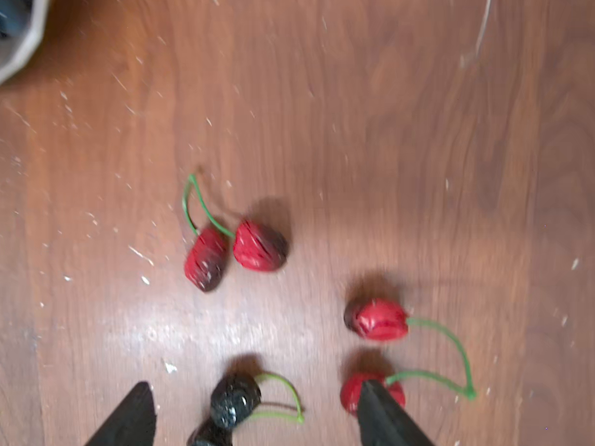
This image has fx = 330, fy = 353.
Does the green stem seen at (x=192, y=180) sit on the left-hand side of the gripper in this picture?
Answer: Yes
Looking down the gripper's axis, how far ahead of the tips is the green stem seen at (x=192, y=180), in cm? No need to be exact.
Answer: 13 centimetres forward.
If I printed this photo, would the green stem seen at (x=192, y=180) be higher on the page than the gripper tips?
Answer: Yes.
